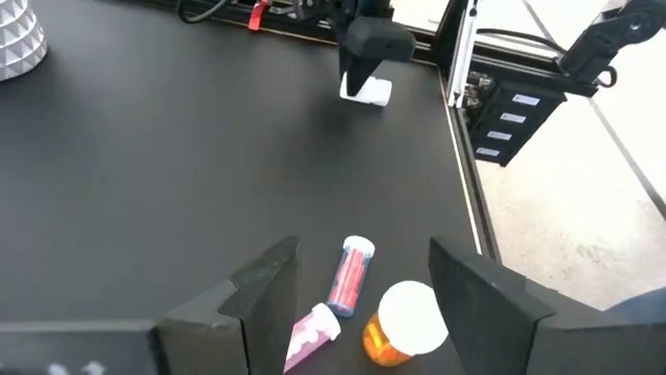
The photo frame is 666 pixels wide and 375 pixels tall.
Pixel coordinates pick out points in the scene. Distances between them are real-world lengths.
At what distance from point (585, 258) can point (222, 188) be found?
159.9 centimetres

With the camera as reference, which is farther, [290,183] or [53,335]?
[290,183]

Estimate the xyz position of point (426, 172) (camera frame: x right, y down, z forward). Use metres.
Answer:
(0.104, -0.021, 0.391)

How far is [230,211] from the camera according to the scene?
310 millimetres

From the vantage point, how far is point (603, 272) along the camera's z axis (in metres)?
1.367

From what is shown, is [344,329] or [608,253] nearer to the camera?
[344,329]

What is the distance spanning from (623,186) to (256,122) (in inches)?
81.91

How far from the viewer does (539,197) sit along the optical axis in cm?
156.3

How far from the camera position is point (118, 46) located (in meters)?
0.422

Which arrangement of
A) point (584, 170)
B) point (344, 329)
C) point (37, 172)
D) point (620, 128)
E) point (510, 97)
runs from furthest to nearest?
point (620, 128)
point (584, 170)
point (510, 97)
point (37, 172)
point (344, 329)

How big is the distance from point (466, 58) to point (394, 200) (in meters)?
0.264

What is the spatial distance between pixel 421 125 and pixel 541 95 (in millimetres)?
275

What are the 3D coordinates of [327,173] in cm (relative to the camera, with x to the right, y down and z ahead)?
(-0.9, -1.8, 36.1)

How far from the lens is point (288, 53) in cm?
48.3

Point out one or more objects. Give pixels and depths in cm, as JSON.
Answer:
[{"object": "maroon bottle", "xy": [313, 335], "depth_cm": 23.9}, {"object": "white bottle", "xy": [366, 92], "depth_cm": 42.5}]

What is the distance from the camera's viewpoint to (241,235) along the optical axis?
297mm

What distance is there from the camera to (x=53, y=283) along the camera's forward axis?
24.5 centimetres

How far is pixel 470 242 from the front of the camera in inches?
13.46
